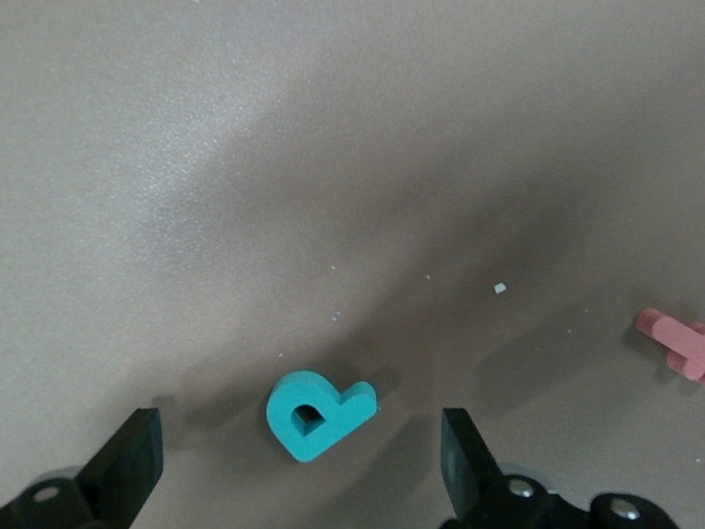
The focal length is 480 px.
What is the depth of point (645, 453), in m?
0.16
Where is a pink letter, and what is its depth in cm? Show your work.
Position in the image: (684, 344)
Opposite edges: (672, 368), (695, 322)
Span in the image = sqrt((695 - 672)**2 + (368 - 322)**2) = 51 px
Physical span ~ 1.7 cm
Distance from the camera = focal length * physical span / span in the image = 480 * 1.7 / 51 = 16.0 cm
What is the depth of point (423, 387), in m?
0.16
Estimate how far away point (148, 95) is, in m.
0.14
